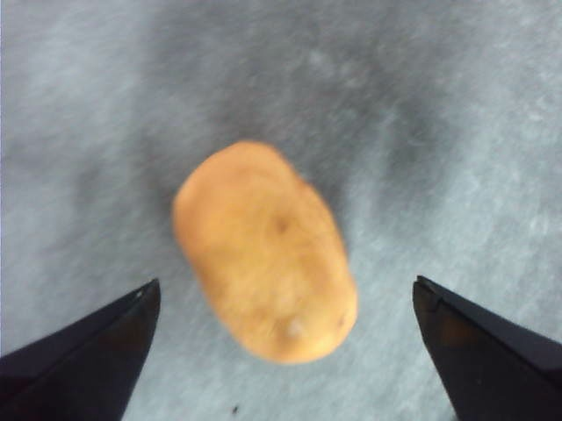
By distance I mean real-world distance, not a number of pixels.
Question: How much is the distance from the spot at pixel (288, 145) to the spot at pixel (307, 97)? Don't use digits.
Answer: twenty-six millimetres

Question: For this image, determine the depth of the spot at pixel (198, 181). Don't use digits.
Answer: one hundred forty-six millimetres

Question: How far is it from the spot at pixel (198, 181) over to the spot at pixel (133, 39)? Don't use digits.
Answer: seventy-four millimetres

Question: is the camera less than 400 millimetres away from the spot at pixel (133, 39)
Yes or no?
Answer: yes

Question: Could you estimate how far the spot at pixel (307, 97) is from the camera? Don't use digits.
Answer: one hundred ninety-seven millimetres

Question: Need the closer of the spot at pixel (288, 145) and the spot at pixel (440, 96) to the camera.
Answer: the spot at pixel (288, 145)

